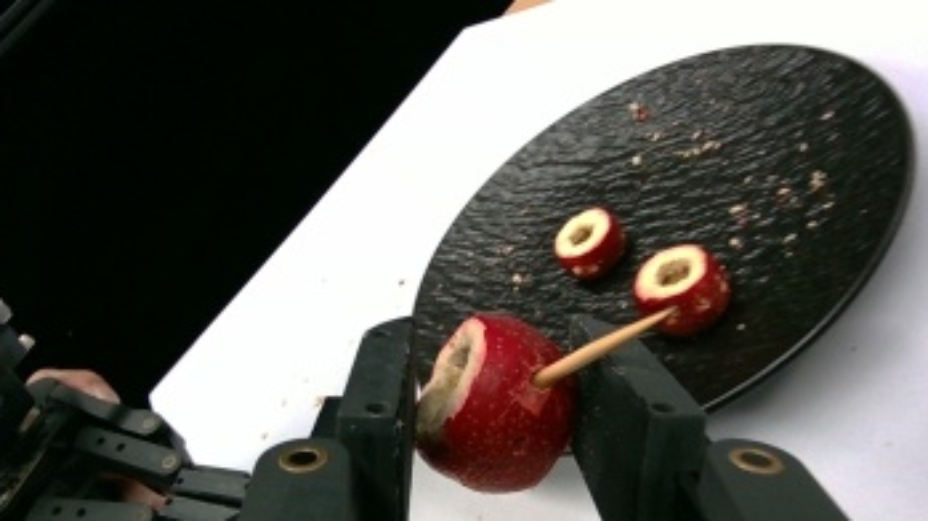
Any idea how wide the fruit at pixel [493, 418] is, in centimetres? 2.4
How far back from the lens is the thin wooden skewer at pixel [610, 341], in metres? 0.088
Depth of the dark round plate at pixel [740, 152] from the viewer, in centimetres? 23.1
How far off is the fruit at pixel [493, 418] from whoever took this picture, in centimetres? 8.7
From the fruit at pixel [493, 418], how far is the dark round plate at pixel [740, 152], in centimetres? 20.0
